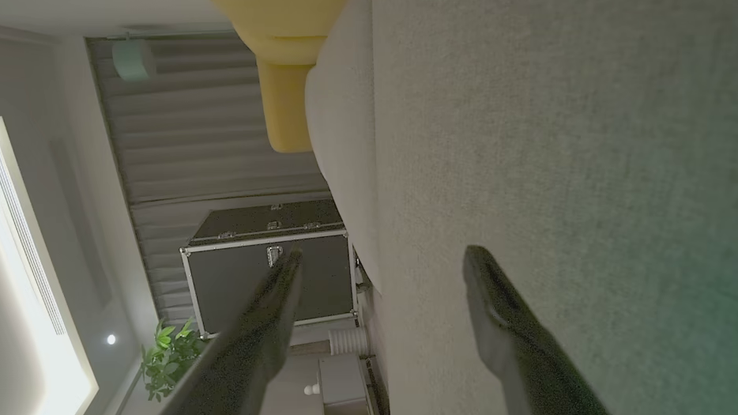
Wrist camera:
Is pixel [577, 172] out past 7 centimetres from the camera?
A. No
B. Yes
B.

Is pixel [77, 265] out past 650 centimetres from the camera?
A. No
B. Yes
A.

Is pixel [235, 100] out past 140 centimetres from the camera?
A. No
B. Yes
B.

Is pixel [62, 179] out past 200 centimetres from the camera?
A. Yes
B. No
A.

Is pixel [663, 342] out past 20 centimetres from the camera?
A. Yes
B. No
B.

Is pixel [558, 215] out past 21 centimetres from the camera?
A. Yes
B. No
B.

